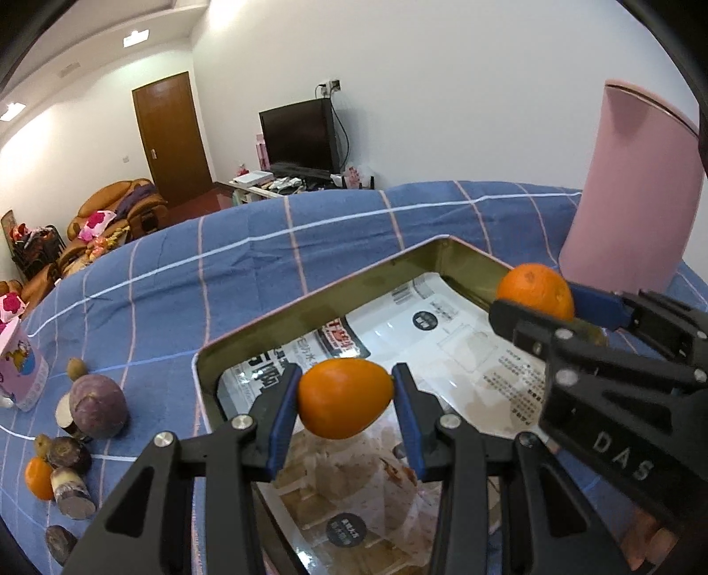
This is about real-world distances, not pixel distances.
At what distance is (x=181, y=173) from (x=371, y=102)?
3.443m

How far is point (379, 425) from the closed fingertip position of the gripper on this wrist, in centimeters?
3.9

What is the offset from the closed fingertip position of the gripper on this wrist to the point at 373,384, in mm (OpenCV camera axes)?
(10, -4, -33)

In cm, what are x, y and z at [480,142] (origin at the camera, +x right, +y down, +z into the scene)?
(51.8, -61.9, 82.0)

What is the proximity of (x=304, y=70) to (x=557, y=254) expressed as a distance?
5.907 ft

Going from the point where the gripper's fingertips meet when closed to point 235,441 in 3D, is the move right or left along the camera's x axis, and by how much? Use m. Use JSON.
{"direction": "left", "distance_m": 0.031}

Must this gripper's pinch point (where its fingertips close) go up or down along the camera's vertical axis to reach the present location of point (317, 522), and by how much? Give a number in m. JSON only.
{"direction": "down", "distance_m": 0.072}

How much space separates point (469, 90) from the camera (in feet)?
2.333

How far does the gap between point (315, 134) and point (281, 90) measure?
0.710m

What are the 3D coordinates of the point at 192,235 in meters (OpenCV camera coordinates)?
(-0.148, -0.065, 0.227)

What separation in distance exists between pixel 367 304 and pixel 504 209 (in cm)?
18.2

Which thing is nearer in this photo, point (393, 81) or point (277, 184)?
point (393, 81)

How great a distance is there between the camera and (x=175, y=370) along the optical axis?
0.177 meters

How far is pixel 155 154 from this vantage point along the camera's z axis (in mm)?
2717

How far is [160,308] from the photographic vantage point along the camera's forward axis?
211 millimetres

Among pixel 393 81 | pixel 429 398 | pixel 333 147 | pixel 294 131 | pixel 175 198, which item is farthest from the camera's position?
pixel 175 198

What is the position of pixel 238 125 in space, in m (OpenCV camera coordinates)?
(-1.116, -1.841, 2.213)

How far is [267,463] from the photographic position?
6.2 centimetres

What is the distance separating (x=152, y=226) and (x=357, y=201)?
123.96 inches

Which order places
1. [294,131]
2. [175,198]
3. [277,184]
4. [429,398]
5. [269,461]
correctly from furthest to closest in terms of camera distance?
[175,198] > [277,184] > [294,131] > [429,398] > [269,461]

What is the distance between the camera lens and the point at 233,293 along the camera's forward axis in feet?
0.710

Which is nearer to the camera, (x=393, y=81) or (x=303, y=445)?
(x=303, y=445)

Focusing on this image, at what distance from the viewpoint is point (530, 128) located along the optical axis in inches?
24.81

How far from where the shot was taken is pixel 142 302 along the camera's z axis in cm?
21.2

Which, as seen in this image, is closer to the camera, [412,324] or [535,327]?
[535,327]

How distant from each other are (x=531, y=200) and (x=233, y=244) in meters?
0.320

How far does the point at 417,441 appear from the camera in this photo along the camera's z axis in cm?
7.0
